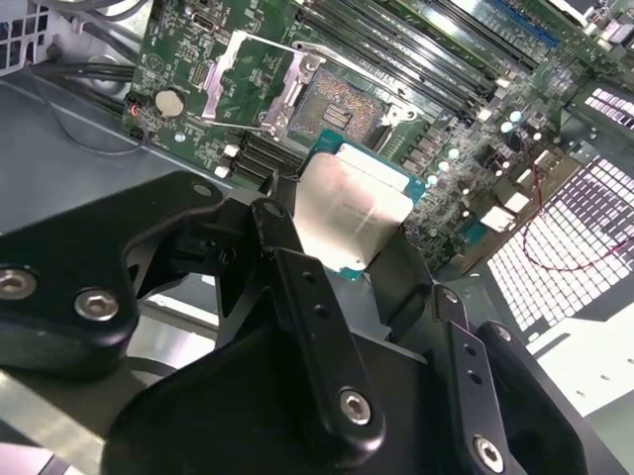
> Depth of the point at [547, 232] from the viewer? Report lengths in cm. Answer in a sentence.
The point at [547, 232] has a depth from the camera of 28.1 cm.
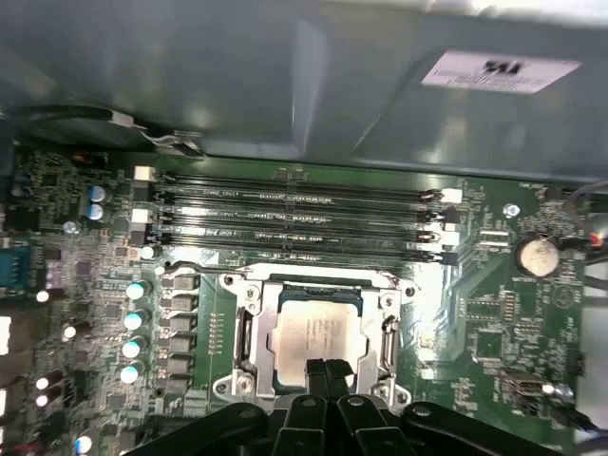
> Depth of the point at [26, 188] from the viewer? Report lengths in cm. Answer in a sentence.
The point at [26, 188] has a depth from the camera of 18.9 cm.
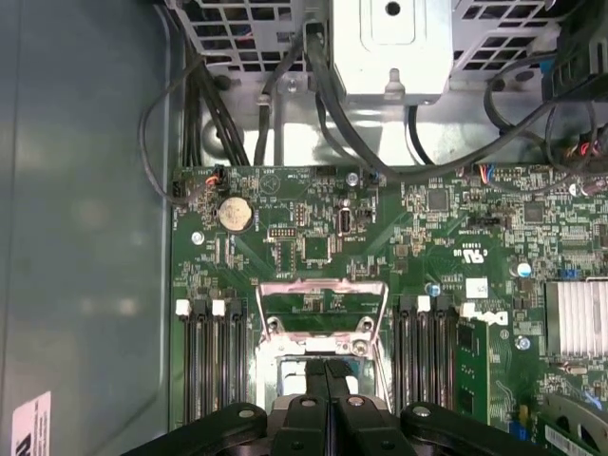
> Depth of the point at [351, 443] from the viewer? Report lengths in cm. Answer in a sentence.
The point at [351, 443] has a depth from the camera of 9.4 cm.
